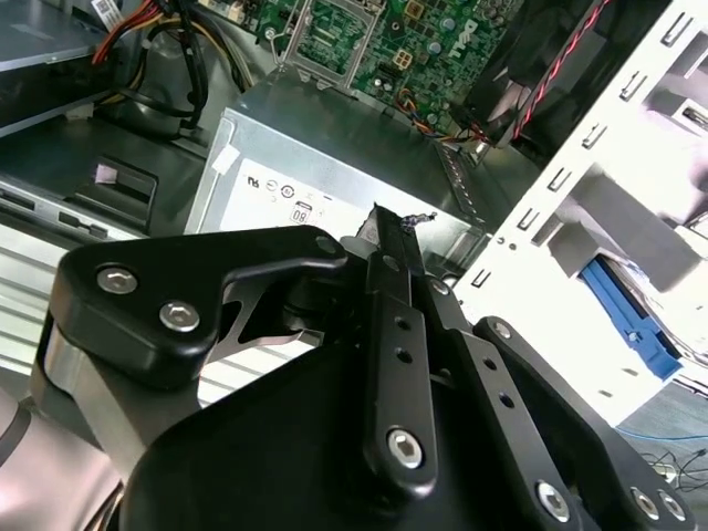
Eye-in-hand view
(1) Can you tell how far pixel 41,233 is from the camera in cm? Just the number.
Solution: 22.0
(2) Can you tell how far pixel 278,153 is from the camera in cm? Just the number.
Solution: 20.6
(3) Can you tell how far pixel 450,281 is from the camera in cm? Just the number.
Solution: 22.5
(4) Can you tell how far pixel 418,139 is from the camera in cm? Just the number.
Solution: 32.4
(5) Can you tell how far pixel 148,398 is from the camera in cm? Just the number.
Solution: 7.0
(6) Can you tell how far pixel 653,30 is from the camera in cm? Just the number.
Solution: 15.9
